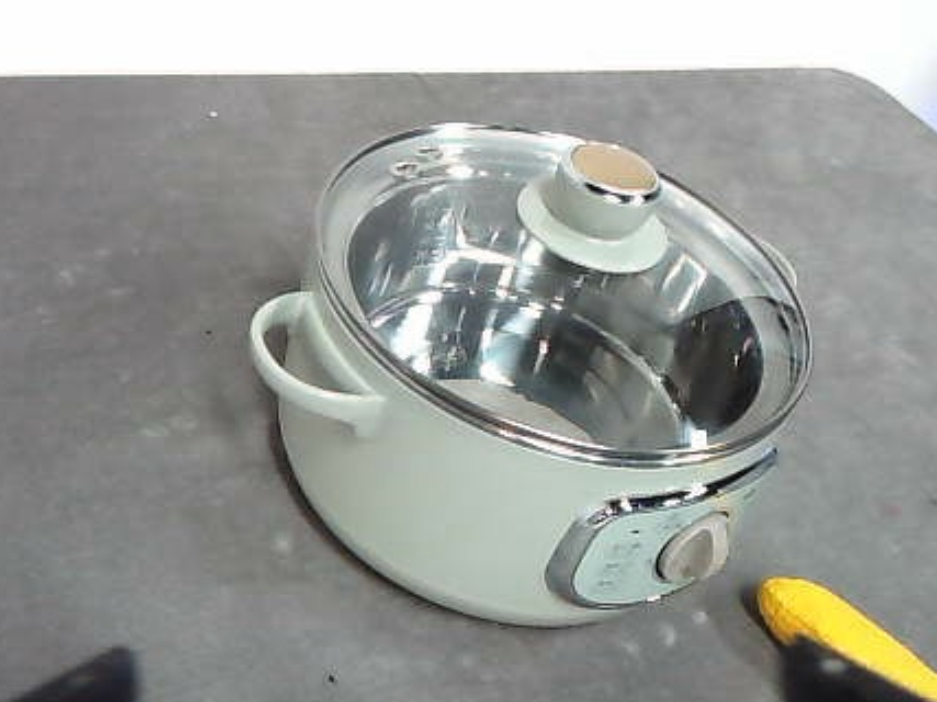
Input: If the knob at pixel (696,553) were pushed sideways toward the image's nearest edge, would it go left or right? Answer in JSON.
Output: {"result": "right"}
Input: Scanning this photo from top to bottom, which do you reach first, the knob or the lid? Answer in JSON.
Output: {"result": "the lid"}
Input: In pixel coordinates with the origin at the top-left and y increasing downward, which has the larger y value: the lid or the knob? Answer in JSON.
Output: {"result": "the knob"}
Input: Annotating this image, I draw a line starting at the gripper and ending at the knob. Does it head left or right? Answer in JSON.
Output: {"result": "right"}
